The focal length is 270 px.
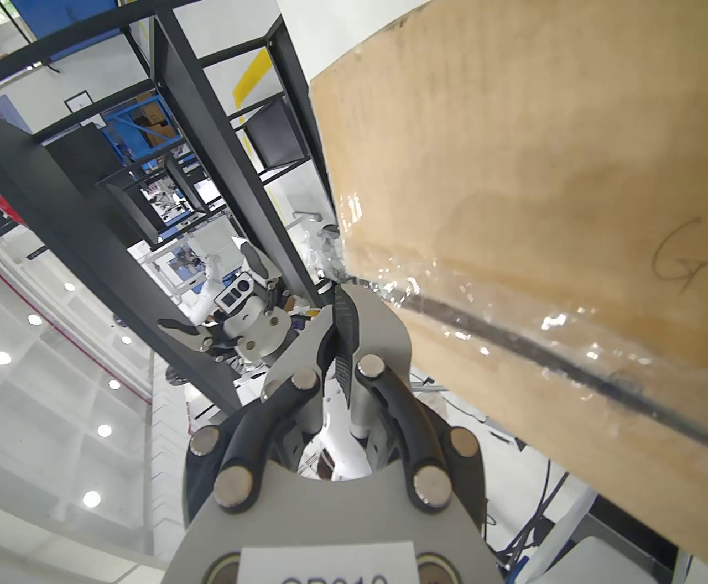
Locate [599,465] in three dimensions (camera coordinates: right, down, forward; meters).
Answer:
(0.126, 0.085, 0.122)

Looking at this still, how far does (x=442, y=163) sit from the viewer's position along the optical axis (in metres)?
0.102

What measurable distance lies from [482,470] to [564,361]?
75 mm

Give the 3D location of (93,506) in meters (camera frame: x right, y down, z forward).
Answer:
(-2.765, 2.315, 2.691)

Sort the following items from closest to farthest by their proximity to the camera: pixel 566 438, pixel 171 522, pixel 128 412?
1. pixel 566 438
2. pixel 171 522
3. pixel 128 412

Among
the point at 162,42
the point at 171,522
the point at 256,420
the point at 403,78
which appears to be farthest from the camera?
the point at 171,522

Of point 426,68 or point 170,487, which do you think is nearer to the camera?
point 426,68

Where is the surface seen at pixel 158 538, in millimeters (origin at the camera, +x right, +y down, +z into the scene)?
(-2263, 2956, 3043)

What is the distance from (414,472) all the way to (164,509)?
4.718 meters

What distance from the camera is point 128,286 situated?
0.542 meters

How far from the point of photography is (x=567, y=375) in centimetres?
11.0

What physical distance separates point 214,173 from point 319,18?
50.7cm

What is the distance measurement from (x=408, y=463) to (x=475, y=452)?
19mm

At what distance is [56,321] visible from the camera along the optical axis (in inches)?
139.52

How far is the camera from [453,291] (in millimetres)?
141

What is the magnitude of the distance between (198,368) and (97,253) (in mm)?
311

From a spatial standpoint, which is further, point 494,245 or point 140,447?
point 140,447

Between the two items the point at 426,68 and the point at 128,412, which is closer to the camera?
the point at 426,68

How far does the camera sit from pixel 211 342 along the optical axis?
280 millimetres

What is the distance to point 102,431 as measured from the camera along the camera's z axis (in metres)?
3.399

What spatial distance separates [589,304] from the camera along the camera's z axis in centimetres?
8.6

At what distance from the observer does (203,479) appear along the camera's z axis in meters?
0.061

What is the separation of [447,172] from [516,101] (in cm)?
3.4
